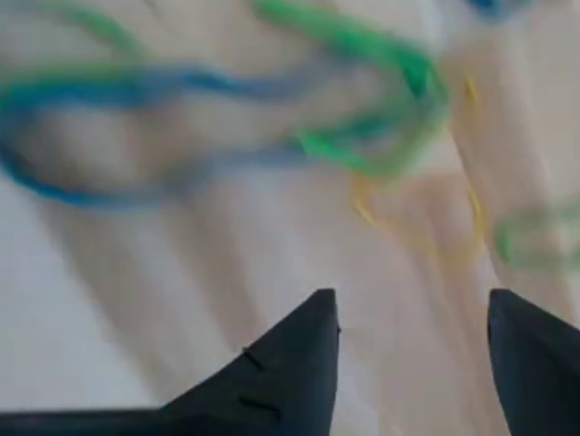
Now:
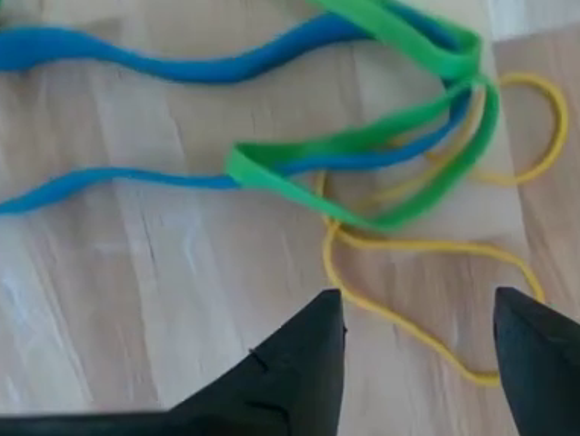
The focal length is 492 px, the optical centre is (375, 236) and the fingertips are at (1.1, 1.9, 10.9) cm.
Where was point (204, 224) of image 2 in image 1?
[273, 188]
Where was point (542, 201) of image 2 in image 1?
[467, 143]
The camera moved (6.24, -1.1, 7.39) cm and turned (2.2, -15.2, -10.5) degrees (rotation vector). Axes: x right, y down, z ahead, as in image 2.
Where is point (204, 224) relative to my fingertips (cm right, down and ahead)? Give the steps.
Match in image 1: (273, 188)
Lens distortion: small
Without the rotation = (273, 188) rotated by (-2.2, 15.2, 10.5) degrees = (413, 202)
Shift in x = 413 - 204 = 209 px
Pixels from centre = 413 - 375 = 38 px
Depth = (focal length * move right - pixels from centre * move ahead) / shift = (492 * 6.24 - 38 * 7.39) / 209 = (3070.08 - 280.82) / 209 = 2789.26 / 209 = 13.3 cm
Right of the camera = (x - centre x) * depth / focal length = (204 - 375) * 13.3 / 492 = -4.6 cm
Down from the camera = (y - centre y) * depth / focal length = (224 - 236) * 13.3 / 492 = -0.3 cm
From the fingertips = (right, down, depth) - fingertips = (-4.6, -0.3, 13.3) - (1.1, 1.9, 10.9) = (-5.7, -2.2, 2.4) cm
If I closed now, would that point be between the fingertips? no
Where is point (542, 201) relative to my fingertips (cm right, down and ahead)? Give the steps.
Match in image 1: (467, 143)
Lens distortion: small
Without the rotation = (467, 143) rotated by (-2.2, 15.2, 10.5) degrees = (627, 187)
Shift in x = 627 - 542 = 85 px
Pixels from centre = 627 - 375 = 252 px
Depth = (focal length * move right - pixels from centre * move ahead) / shift = (492 * 6.24 - 252 * 7.39) / 85 = (3070.08 - 1862.28) / 85 = 1207.8 / 85 = 14.2 cm
Right of the camera = (x - centre x) * depth / focal length = (542 - 375) * 14.2 / 492 = 4.8 cm
Down from the camera = (y - centre y) * depth / focal length = (201 - 236) * 14.2 / 492 = -1.0 cm
From the fingertips = (right, down, depth) - fingertips = (4.8, -1.0, 14.2) - (1.1, 1.9, 10.9) = (3.7, -2.9, 3.3) cm
If I closed now, would that point be between the fingertips? no
